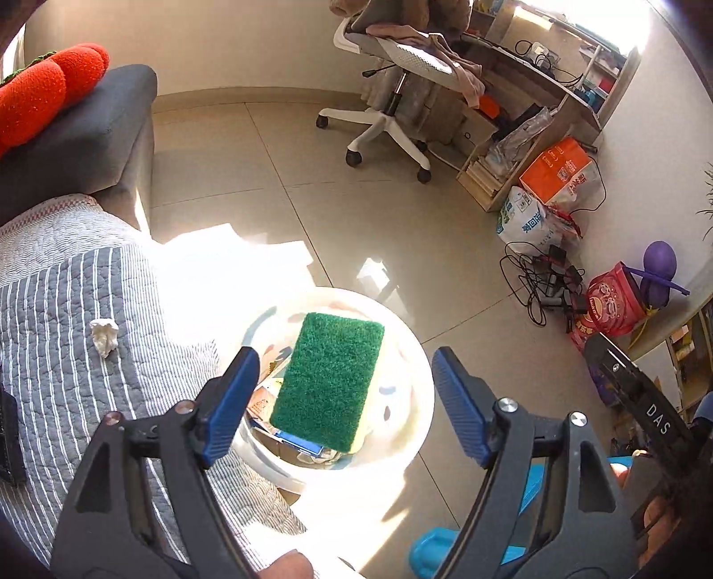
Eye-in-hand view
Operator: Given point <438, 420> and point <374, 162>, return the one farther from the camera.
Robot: Point <374, 162>
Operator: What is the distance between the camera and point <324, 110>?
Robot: Approx. 1062 mm
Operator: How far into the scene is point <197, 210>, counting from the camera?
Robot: Approx. 649 mm
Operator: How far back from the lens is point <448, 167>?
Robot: Approx. 1259 mm
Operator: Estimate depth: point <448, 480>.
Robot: Approx. 445 mm
